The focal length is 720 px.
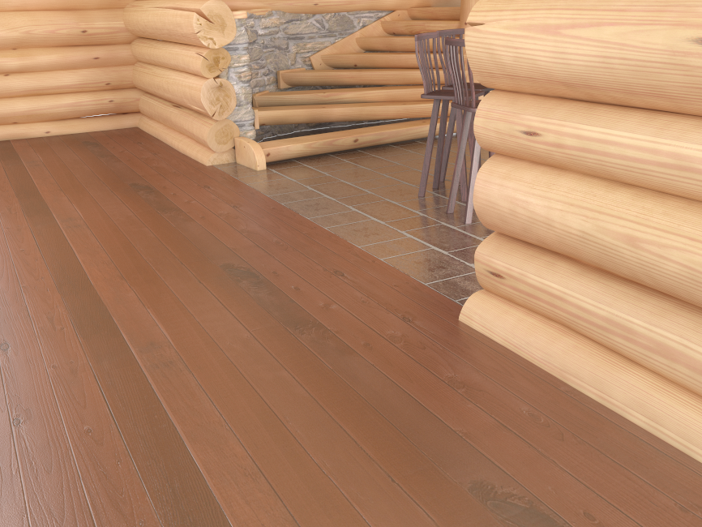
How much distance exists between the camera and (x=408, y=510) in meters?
2.41

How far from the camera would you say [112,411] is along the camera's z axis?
3048 millimetres

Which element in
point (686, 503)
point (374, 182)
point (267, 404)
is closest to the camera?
point (686, 503)

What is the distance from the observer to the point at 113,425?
2.95 m

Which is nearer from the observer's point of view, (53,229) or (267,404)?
(267,404)

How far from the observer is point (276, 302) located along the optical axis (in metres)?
4.11

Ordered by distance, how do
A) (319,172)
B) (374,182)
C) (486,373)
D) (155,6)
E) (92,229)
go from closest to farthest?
1. (486,373)
2. (92,229)
3. (374,182)
4. (319,172)
5. (155,6)

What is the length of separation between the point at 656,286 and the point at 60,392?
257 centimetres

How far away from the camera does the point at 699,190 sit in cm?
255

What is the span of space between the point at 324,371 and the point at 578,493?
1283 millimetres

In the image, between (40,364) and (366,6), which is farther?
(366,6)

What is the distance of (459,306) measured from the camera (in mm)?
3979

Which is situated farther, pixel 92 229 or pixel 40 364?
pixel 92 229

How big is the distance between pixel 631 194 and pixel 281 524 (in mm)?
1820

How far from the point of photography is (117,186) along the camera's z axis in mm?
6845

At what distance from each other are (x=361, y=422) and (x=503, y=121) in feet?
5.04

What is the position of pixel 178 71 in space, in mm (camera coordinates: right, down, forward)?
(-1966, -2186, 8250)

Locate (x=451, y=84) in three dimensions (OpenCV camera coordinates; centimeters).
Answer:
(89, -159, 645)

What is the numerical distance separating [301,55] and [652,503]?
7691mm

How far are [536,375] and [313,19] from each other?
22.8ft

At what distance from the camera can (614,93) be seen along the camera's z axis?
2.81m

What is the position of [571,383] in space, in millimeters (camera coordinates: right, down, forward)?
(968, 528, 3140)

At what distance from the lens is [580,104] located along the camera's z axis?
120 inches
